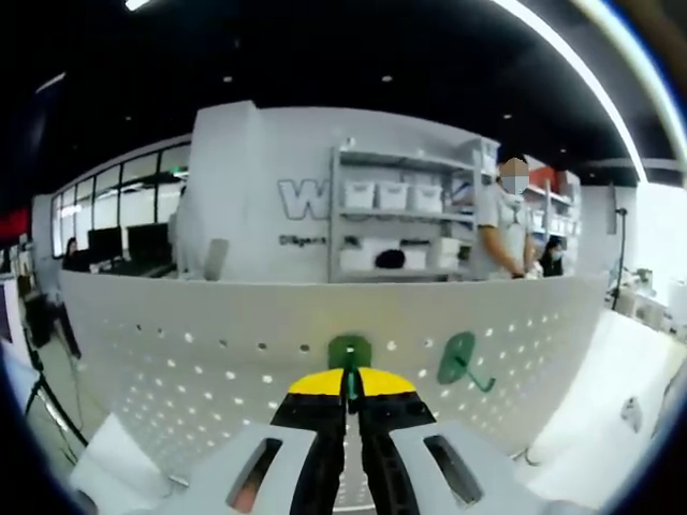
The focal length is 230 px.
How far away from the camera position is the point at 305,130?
230.7 centimetres

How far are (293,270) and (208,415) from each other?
8.337ft

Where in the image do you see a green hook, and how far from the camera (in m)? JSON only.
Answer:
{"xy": [348, 352], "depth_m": 0.123}

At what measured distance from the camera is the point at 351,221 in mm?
2532

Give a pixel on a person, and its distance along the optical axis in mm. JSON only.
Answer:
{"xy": [505, 219], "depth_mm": 1138}

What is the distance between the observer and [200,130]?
192.9 cm

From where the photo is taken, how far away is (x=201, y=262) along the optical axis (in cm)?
220.2

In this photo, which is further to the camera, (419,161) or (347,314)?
(419,161)

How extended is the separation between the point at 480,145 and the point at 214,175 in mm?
3023

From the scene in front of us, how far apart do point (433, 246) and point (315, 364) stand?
102.23 inches

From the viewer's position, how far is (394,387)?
80mm

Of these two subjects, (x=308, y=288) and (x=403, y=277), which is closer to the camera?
(x=308, y=288)

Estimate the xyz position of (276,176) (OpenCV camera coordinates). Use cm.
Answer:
(-79.4, -97.1, 237.6)

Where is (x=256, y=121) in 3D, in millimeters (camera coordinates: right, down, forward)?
(-1055, -1637, 2147)

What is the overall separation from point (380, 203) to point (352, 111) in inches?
52.72

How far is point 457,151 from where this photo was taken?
2.458 m

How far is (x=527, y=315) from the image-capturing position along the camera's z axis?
0.140 meters

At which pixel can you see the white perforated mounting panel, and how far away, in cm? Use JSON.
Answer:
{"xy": [193, 377], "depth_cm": 12.1}

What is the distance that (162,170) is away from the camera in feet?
8.210

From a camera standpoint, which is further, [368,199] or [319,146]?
[319,146]
